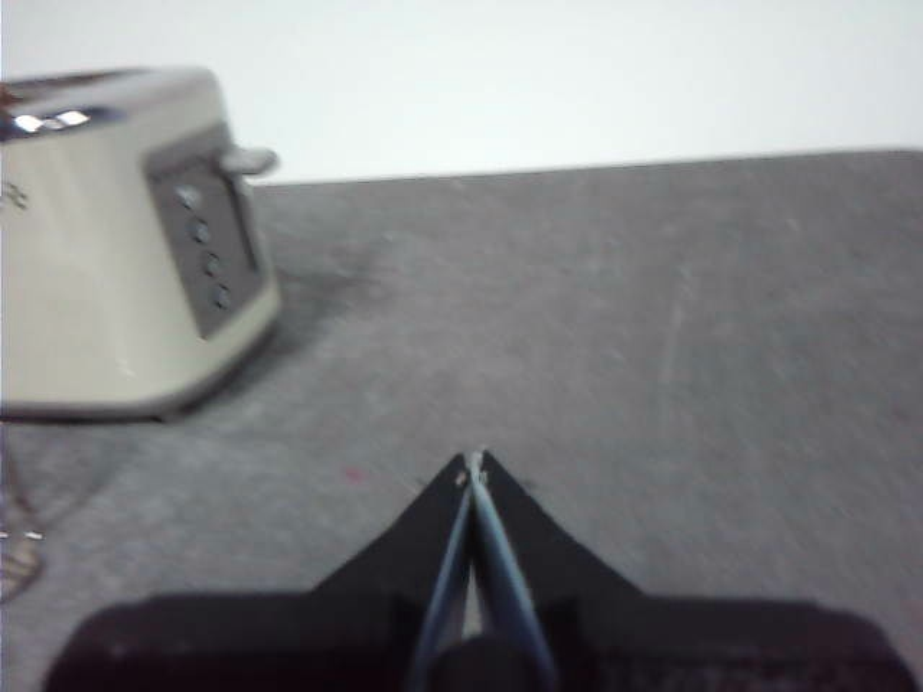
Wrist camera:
Compared with the jaws, the button at (199, 234) is off to the left.
The forward distance from the fingertips along the tool axis to the toaster is 9in.
Ignoring sideways offset, the button at (199, 234) is ahead of the fingertips along the gripper's pointing direction by 10in.
Lining my fingers up with the toaster takes a sideways move of 7in to the left.
